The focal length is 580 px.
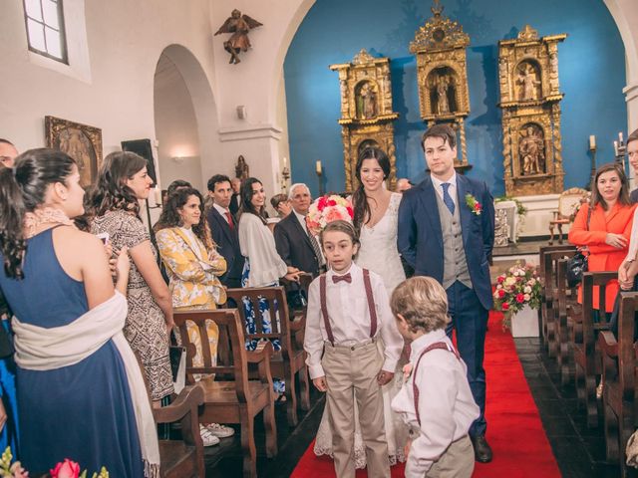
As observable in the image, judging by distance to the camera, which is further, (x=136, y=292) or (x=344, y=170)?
(x=344, y=170)

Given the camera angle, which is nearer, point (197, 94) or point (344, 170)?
point (197, 94)

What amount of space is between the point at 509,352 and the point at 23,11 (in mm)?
5583

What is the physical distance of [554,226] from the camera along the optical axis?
12.4 metres

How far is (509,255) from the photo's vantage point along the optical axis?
34.6 feet

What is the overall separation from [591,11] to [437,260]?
38.3 feet

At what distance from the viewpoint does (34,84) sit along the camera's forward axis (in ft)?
18.0

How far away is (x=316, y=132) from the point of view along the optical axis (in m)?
13.8

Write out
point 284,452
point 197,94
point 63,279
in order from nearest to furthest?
1. point 63,279
2. point 284,452
3. point 197,94

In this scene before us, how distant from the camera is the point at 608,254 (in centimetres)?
426

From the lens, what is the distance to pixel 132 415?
2242mm

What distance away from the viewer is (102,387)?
6.99 feet

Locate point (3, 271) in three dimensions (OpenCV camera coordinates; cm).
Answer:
(-112, 11, 205)

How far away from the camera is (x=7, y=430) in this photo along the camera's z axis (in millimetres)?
2223

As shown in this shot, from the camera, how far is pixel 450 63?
12.7 meters

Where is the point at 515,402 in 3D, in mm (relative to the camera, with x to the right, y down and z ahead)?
(1460, 1216, 4281)

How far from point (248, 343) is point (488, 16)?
1091 centimetres

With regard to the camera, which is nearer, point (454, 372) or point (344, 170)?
point (454, 372)

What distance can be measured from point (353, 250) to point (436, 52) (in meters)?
10.9

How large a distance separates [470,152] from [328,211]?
414 inches

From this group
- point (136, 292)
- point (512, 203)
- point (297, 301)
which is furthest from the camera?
point (512, 203)

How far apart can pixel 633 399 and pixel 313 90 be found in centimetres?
1186

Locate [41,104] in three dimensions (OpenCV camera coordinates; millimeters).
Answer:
(-2680, -1304, 5574)
